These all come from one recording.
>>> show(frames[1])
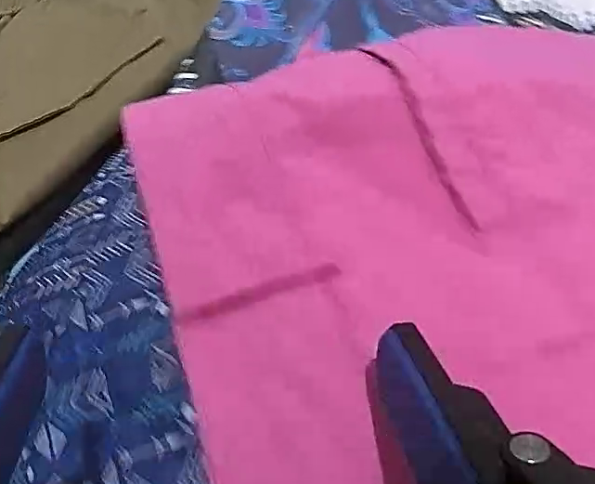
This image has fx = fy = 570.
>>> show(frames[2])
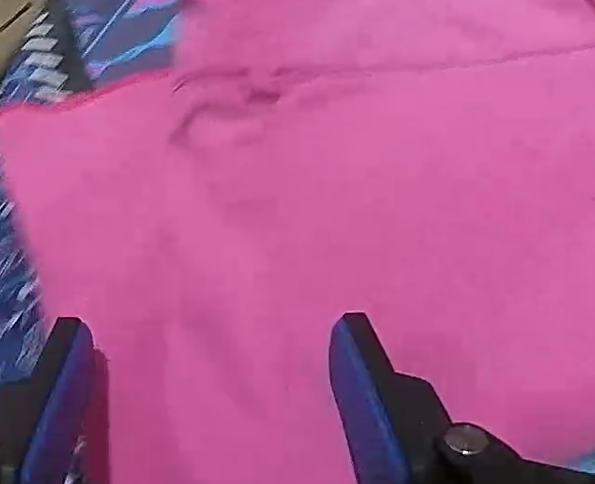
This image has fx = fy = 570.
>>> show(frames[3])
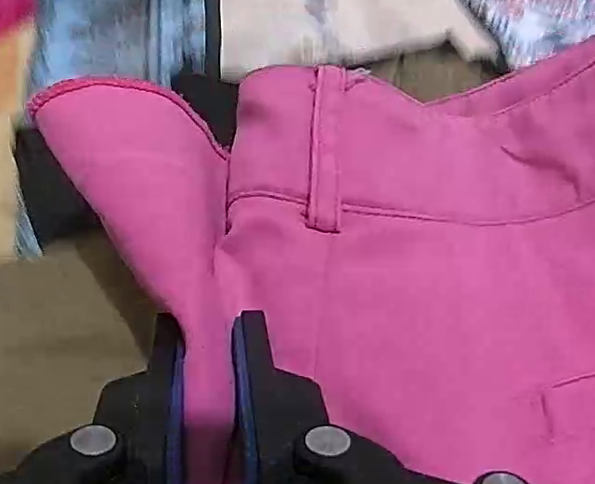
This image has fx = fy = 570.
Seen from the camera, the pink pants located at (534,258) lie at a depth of 0.14 m.
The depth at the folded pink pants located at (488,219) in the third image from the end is 0.18 m.
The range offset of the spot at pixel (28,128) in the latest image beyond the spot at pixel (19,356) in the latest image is 0.05 m.
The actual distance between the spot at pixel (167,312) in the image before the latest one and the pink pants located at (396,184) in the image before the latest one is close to 0.07 m.
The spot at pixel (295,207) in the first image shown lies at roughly 0.17 m from the camera.
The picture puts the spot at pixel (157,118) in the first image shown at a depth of 0.20 m.
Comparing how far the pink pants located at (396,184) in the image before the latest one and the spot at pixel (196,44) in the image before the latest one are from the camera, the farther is the spot at pixel (196,44) in the image before the latest one.
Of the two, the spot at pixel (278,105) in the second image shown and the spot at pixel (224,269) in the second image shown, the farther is the spot at pixel (278,105) in the second image shown.
